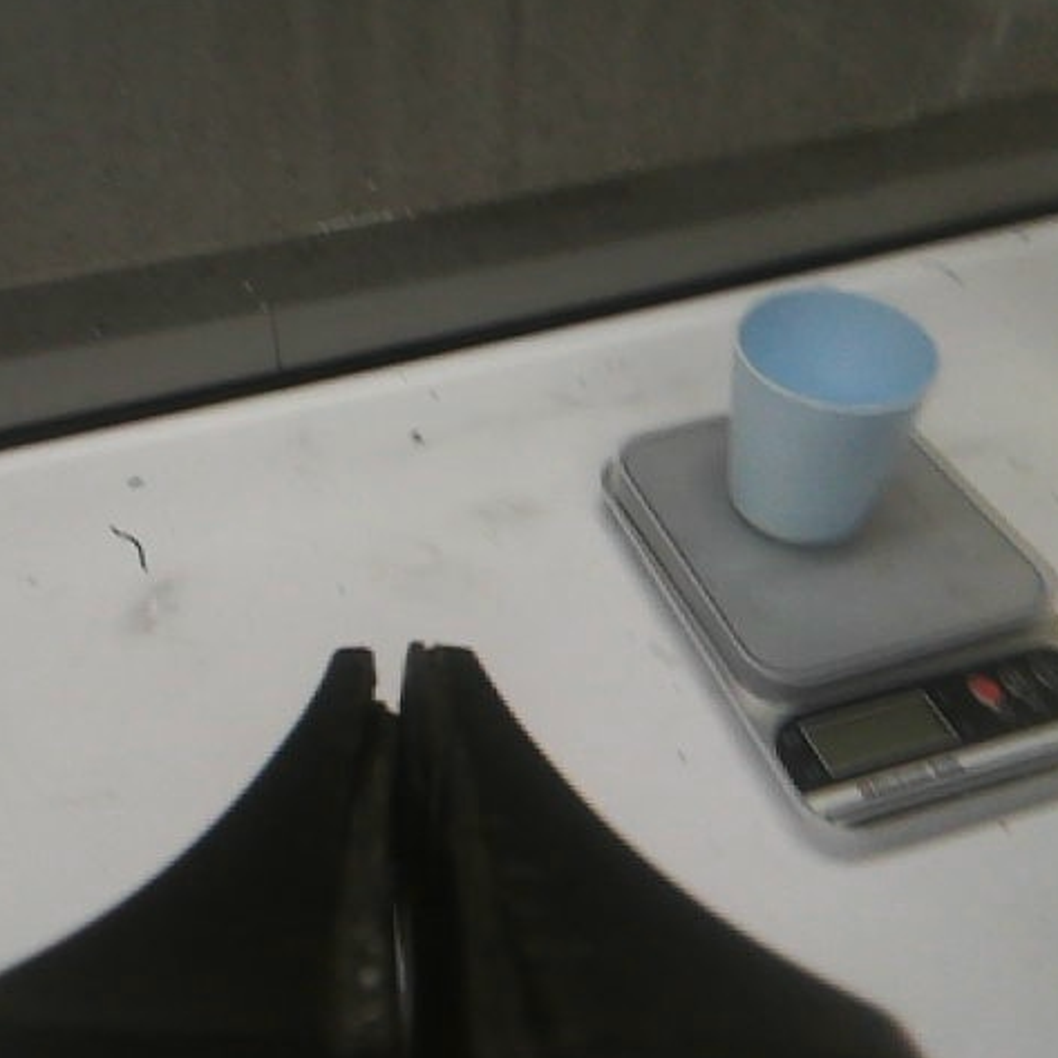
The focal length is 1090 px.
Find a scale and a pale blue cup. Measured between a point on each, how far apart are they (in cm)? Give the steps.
Scale: at (907, 678), depth ≈ 43.0 cm
Pale blue cup: at (833, 376), depth ≈ 46.4 cm
Offset in the image plane ≈ 12.2 cm
Depth offset = 46.4 − 43.0 = 3.4 cm
Distance = √(offset in the image plane² + depth offset²) = √(12.2² + 3.4²) = 12.7 cm
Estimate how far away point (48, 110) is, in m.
0.54
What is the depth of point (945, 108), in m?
0.63
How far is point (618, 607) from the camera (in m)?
0.49
